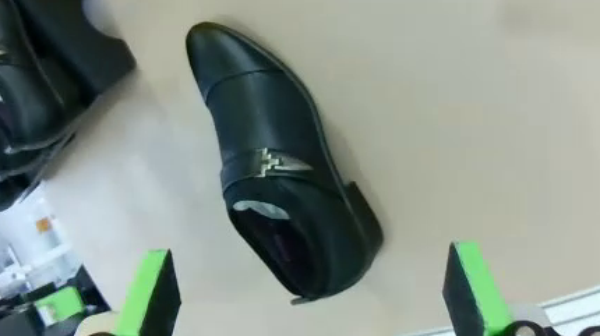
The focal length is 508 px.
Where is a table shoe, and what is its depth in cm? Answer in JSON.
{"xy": [278, 158], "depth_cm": 40.2}
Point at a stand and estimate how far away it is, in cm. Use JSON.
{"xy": [81, 27], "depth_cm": 54.5}
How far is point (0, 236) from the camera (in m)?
3.943
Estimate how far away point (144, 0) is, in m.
0.538
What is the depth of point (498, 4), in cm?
33.5
